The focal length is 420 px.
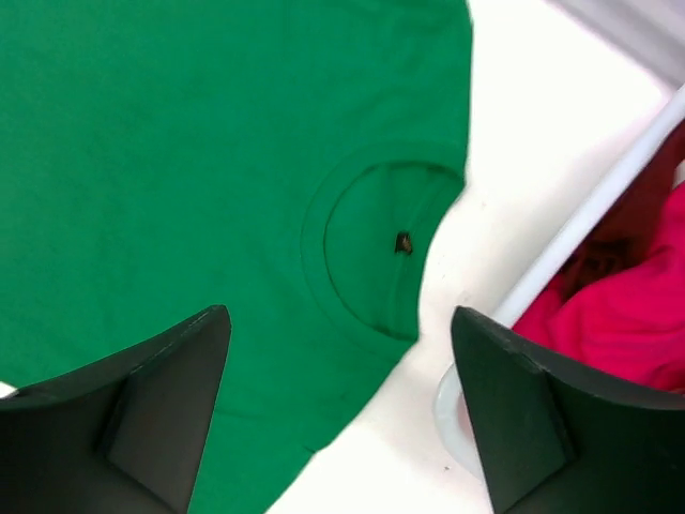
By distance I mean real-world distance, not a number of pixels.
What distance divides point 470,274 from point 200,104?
0.833ft

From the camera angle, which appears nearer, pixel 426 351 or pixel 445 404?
pixel 445 404

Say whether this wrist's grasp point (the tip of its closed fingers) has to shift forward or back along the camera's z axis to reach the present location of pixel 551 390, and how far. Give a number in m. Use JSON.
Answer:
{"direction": "back", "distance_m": 0.071}

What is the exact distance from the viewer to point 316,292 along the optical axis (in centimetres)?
33.6

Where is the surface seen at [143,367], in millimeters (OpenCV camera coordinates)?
(-41, 24, 89)

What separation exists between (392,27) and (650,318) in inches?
10.81

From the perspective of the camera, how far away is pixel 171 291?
33.7 cm

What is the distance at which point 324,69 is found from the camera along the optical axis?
333mm

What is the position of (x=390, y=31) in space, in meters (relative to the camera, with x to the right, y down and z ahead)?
(0.041, -0.177, 0.331)

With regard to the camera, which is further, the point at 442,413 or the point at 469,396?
the point at 442,413

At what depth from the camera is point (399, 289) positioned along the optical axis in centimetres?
33.7

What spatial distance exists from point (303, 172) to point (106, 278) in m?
0.18

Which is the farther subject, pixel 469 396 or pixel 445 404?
pixel 445 404

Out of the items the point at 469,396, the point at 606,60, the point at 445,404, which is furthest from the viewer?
the point at 606,60

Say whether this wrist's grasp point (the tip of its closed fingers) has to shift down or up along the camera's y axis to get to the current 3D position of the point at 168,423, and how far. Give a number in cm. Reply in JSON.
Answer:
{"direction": "down", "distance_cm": 1.9}

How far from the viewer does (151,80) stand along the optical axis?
1.093 feet

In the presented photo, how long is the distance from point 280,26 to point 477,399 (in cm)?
31.8

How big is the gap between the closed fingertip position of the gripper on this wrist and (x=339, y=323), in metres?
0.19

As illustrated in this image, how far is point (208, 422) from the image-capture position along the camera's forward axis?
12.9cm

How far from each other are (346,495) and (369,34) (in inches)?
14.64

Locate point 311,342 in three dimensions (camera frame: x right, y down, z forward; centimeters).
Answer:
(-2.1, 6.9, 33.8)

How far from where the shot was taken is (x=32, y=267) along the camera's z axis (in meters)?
0.34

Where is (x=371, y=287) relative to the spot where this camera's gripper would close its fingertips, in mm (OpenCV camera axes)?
(26, 5, 188)

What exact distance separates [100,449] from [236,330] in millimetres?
271

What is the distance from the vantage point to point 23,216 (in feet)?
1.10

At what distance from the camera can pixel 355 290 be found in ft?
1.11

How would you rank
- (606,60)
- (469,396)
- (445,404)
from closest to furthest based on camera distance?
(469,396), (445,404), (606,60)
